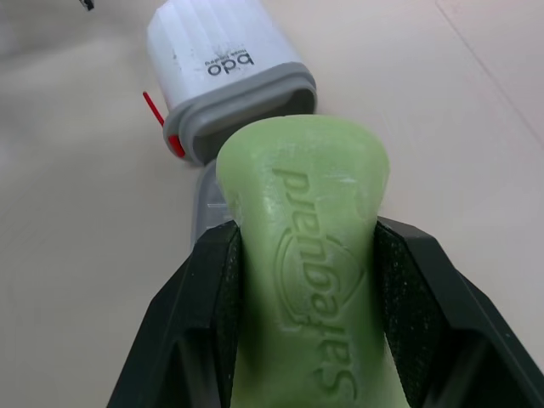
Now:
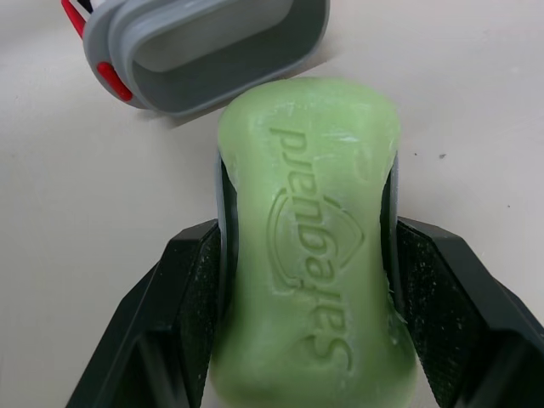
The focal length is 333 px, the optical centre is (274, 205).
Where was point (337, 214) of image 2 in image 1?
moved
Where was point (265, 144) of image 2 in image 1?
moved
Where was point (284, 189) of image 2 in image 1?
moved
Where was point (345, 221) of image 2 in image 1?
moved
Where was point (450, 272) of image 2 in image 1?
on the gripper
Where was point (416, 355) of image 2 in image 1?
on the gripper
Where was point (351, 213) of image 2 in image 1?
moved
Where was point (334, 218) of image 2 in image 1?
moved
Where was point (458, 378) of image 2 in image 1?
on the gripper
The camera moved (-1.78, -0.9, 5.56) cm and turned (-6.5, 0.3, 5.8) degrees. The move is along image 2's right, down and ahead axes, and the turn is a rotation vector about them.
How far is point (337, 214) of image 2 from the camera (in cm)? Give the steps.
Match in image 1: it moved, so can't triangulate
Depth by eye ≈ 7.7 cm
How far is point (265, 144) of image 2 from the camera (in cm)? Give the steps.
Match in image 1: it moved, so can't triangulate
Depth by eye ≈ 8.2 cm
